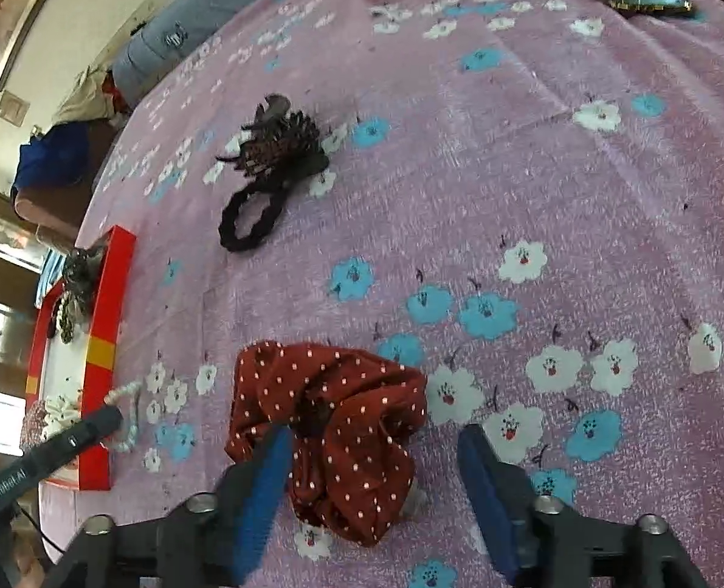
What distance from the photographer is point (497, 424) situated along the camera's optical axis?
12.5 cm

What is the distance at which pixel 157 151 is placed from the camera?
0.418 meters

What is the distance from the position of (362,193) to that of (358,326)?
0.075m

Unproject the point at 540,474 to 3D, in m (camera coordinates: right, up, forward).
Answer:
(0.063, -0.062, 0.109)

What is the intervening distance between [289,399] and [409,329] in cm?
5.7

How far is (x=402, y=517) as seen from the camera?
128mm

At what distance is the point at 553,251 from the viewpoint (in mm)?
137

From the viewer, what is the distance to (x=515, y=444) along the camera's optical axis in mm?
118

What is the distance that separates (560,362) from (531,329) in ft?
0.056

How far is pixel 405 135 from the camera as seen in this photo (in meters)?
0.198

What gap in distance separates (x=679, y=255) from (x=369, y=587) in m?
0.186

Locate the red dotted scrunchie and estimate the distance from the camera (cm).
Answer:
(343, 424), 12.8 cm

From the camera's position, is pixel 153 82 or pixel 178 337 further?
pixel 153 82

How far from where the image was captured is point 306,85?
0.910 feet

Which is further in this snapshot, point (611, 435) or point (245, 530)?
point (611, 435)

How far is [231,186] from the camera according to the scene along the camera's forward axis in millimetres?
272

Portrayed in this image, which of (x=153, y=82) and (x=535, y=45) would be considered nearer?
(x=535, y=45)

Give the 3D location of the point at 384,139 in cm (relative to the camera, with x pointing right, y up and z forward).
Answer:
(1.2, 9.1, 20.5)
